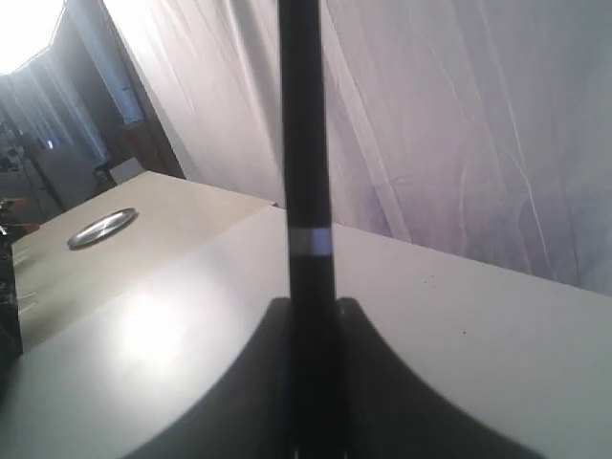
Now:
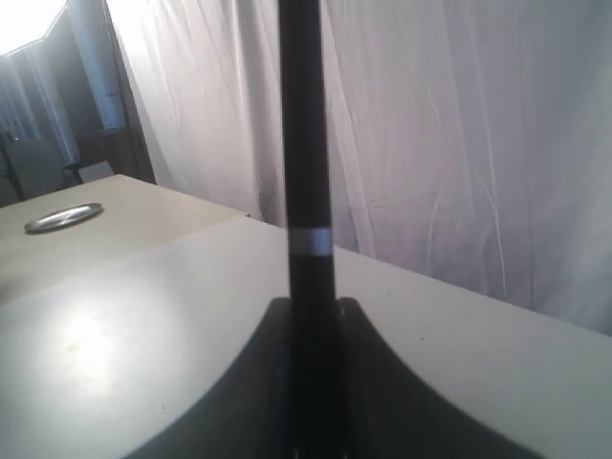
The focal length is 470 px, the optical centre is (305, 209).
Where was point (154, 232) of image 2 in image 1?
[188, 233]
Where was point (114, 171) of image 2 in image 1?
[143, 168]
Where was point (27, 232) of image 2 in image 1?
[70, 249]
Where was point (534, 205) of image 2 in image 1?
[567, 172]
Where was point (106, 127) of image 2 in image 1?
[126, 121]
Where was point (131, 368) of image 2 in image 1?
[183, 390]
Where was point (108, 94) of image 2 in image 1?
[122, 88]
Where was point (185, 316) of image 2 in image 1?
[226, 328]
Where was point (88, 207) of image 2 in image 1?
[122, 214]
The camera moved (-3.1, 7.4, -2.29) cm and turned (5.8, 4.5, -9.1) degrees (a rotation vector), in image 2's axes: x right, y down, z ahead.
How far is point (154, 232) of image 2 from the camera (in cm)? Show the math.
Match in image 1: (188, 233)
Lens distortion: small
Without the rotation = (188, 233) rotated by (-5.8, -4.5, 9.1) degrees = (141, 260)
Shift in y = 260 - 232 = 28 px
Pixels from centre = 260 - 209 = 51 px
Depth = (focal length × move down - pixels from centre × move ahead) / shift = (470 × 7.4 - 51 × (-2.29)) / 28 = (3478 - (-116.79)) / 28 = 3594.79 / 28 = 128.4 cm
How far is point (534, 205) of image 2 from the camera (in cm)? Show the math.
Match in image 1: (567, 172)
Lens distortion: small
Without the rotation = (567, 172) rotated by (-5.8, -4.5, 9.1) degrees = (520, 257)
Shift in y = 257 - 205 = 52 px
Pixels from centre = 257 - 209 = 48 px
Depth = (focal length × move down - pixels from centre × move ahead) / shift = (470 × 7.4 - 48 × (-2.29)) / 52 = (3478 - (-109.92)) / 52 = 3587.92 / 52 = 69.0 cm
